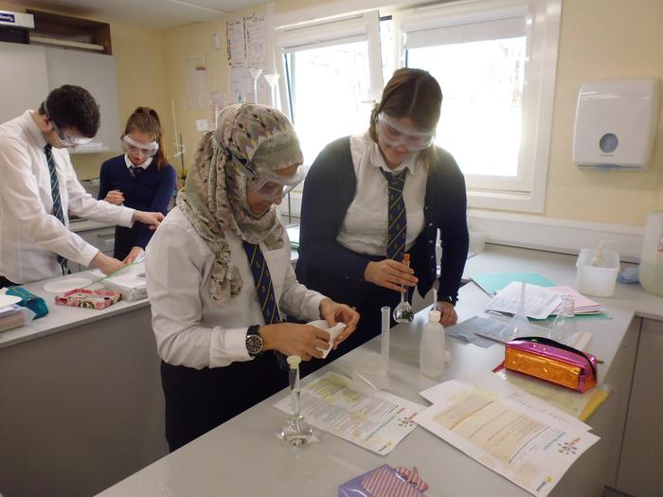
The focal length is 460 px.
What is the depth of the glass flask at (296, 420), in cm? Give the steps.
Edges: (299, 357), (290, 444)
Actual size ≈ 19.1 cm
Apparent size = √((299 − 290)² + (444 − 357)²) = 87 px
Depth = focal length × actual size ÷ apparent size = 460 × 19.1 ÷ 87 = 101.0 cm
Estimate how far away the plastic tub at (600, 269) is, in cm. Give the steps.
Edges: (598, 248), (598, 297)
Actual size ≈ 19.6 cm
Apparent size = 297 − 248 = 49 px
Depth = focal length × actual size ÷ apparent size = 460 × 19.6 ÷ 49 = 184.0 cm
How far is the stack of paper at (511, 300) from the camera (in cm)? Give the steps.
Edges: (493, 296), (558, 307)
Actual size ≈ 25.7 cm
Apparent size = √((558 − 493)² + (307 − 296)²) = 66 px
Depth = focal length × actual size ÷ apparent size = 460 × 25.7 ÷ 66 = 179.1 cm
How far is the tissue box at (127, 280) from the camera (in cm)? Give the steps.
Edges: (101, 282), (146, 282)
Actual size ≈ 19.5 cm
Apparent size = 146 − 101 = 45 px
Depth = focal length × actual size ÷ apparent size = 460 × 19.5 ÷ 45 = 199.3 cm
